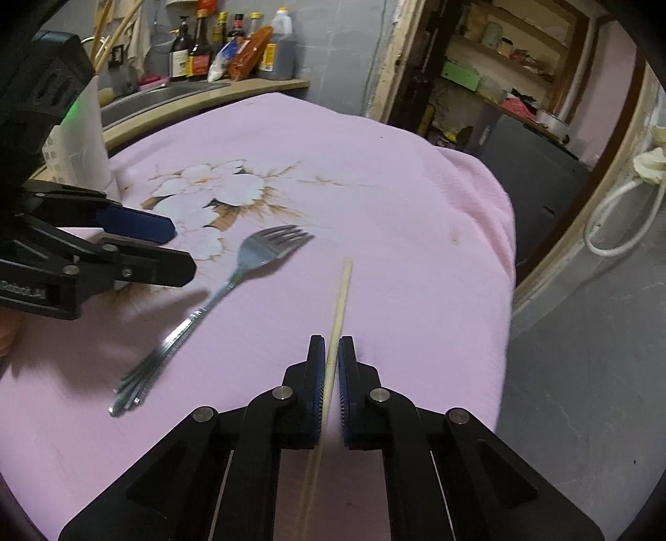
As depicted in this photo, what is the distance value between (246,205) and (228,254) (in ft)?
0.178

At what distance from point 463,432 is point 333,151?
0.957ft

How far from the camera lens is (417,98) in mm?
1130

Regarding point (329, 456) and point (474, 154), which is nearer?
point (329, 456)

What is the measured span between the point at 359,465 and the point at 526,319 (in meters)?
0.957

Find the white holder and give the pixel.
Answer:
(81, 142)

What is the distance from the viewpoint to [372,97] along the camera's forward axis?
58.5 cm

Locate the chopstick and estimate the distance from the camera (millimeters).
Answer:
(342, 299), 154 millimeters

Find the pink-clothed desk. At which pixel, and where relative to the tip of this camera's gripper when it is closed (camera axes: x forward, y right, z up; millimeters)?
[416,200], offset (109, 86, 114)

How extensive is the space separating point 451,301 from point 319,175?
0.168 meters

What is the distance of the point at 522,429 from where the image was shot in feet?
1.715

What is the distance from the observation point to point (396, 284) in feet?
0.551

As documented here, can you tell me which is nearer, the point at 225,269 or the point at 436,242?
the point at 225,269

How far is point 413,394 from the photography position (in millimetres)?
121

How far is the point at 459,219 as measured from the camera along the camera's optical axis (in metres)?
0.229

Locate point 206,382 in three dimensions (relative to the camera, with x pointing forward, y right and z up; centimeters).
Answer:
(10.9, -6.1, -5.2)

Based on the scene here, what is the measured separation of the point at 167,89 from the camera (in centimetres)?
52.0

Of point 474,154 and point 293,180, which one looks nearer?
point 293,180

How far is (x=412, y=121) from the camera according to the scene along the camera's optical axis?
4.131 ft

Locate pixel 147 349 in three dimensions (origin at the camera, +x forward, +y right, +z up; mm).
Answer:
(111, -101, -40)
